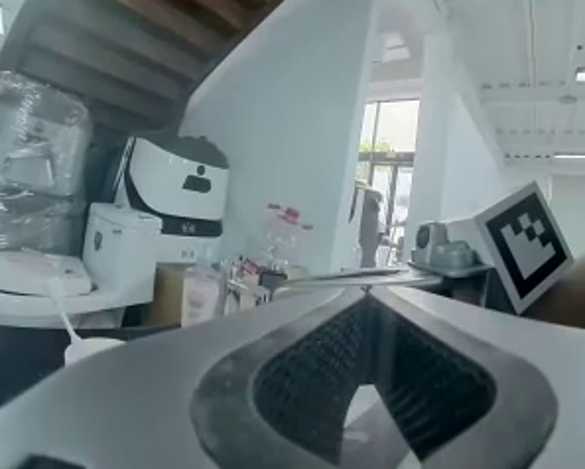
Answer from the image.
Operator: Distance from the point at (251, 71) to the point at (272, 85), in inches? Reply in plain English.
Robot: A straight line from the point at (272, 85) to the point at (251, 71) would be 10 in long.
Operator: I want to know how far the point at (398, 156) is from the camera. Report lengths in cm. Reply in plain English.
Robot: In camera coordinates, the point at (398, 156) has a depth of 322 cm.
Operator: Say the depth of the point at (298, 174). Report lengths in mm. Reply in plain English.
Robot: The z-distance from the camera to the point at (298, 174) is 1506 mm.
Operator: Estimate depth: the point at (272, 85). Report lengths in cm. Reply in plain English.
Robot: The point at (272, 85) sits 164 cm from the camera.
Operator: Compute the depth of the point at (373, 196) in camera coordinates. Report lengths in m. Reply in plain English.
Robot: Relative to the camera, the point at (373, 196) sits at a depth of 2.01 m.
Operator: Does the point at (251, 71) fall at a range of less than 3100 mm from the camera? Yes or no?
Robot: Yes
